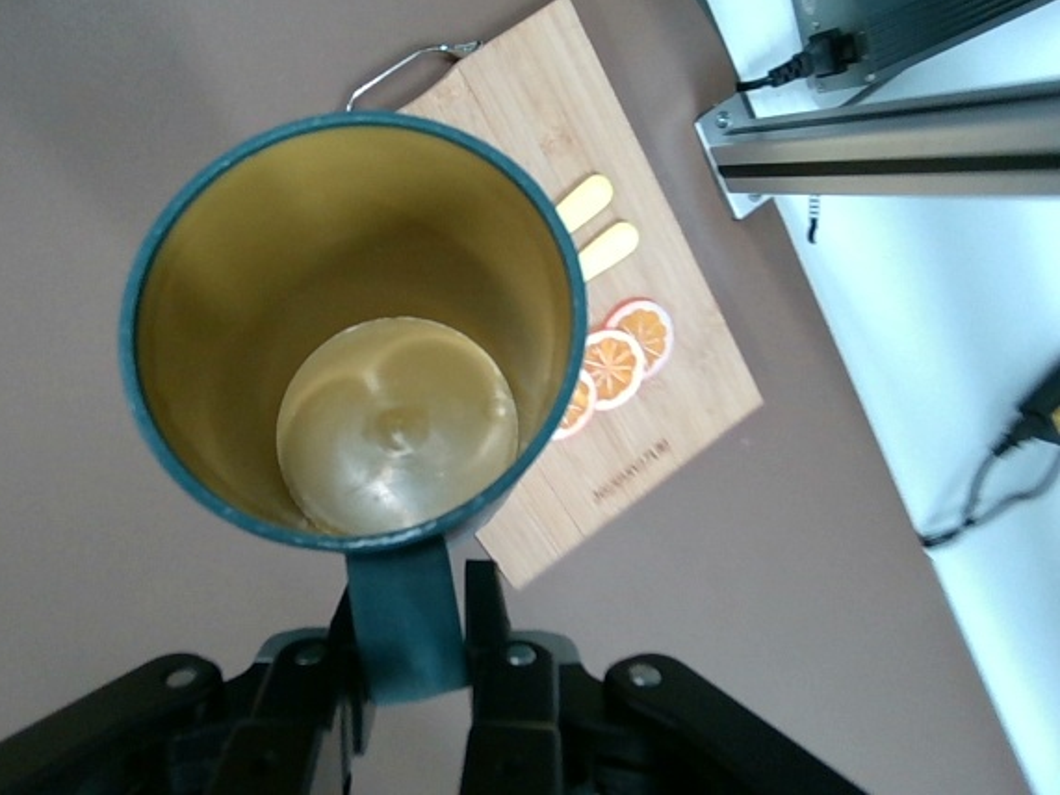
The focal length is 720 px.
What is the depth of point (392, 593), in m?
0.123
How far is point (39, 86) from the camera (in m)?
0.385
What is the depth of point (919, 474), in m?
0.655
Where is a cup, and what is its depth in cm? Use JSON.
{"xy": [355, 331], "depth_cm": 17.3}
